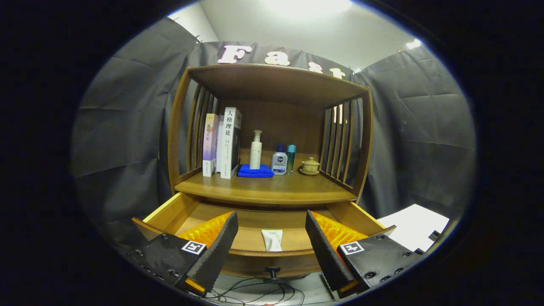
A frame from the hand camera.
How far is the surface at (179, 209) from me, looking through this camera?
(1) 15.5 cm
(2) 49.9 cm
(3) 27.8 cm
(4) 89.4 cm
(3)
what is distance of the surface at (361, 231) to the camera
(1) 17.2 cm
(2) 26.2 cm
(3) 39.9 cm
(2)
For this photo, is the surface at (288, 133) or the surface at (182, 180) closer to the camera?
(1) the surface at (182, 180)
(2) the surface at (288, 133)
(1)
I want to know how far the surface at (284, 228) is from the camera.
(1) 22.4 cm
(2) 35.4 cm
(2)
